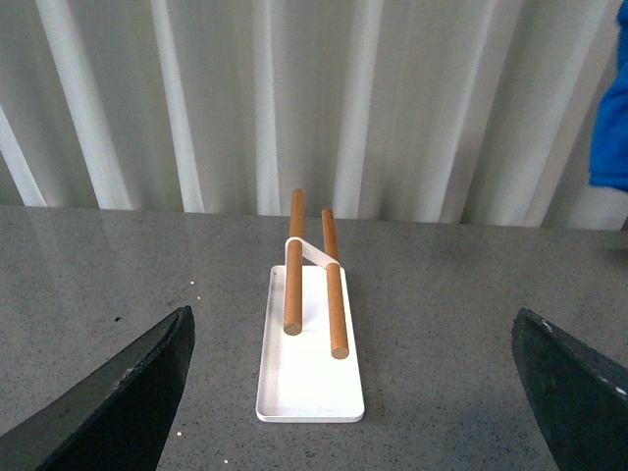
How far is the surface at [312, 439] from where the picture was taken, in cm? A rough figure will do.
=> 36cm.
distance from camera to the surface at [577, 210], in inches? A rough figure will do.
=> 30in.
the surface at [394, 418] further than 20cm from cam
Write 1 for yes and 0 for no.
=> 1
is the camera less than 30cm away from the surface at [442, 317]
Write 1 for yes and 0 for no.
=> 0
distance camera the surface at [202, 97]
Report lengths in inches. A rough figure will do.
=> 24in.
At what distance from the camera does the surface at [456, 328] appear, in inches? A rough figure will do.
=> 20in.
